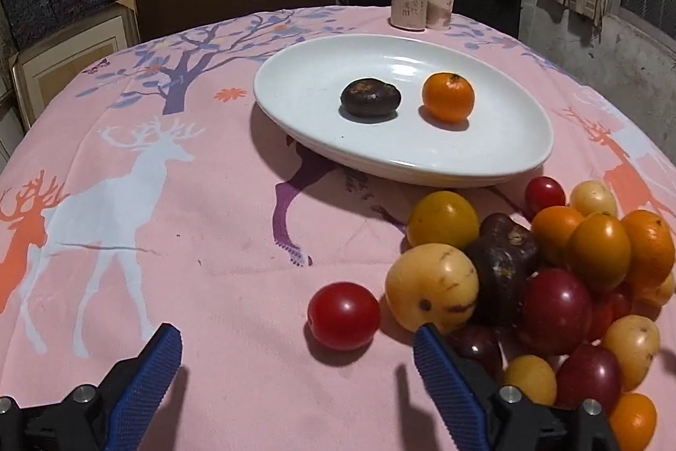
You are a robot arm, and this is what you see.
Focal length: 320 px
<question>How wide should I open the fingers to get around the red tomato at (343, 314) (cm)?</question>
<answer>3.0</answer>
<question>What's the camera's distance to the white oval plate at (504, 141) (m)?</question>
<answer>0.218</answer>
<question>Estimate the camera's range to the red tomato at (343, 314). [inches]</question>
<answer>4.9</answer>
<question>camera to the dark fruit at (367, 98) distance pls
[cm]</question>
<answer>22.6</answer>
